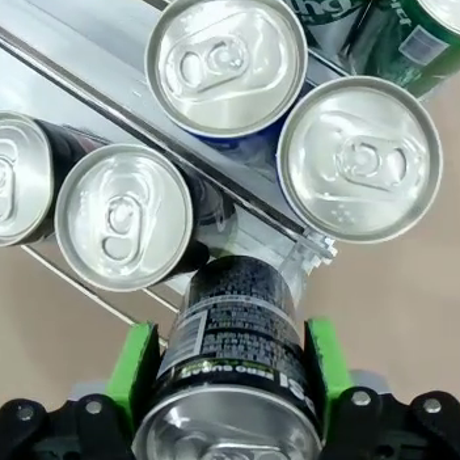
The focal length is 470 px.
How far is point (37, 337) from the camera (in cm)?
29.9
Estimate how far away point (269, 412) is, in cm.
10.0
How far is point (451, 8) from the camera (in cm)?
13.8
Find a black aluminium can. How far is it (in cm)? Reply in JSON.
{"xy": [228, 427], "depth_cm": 10.1}
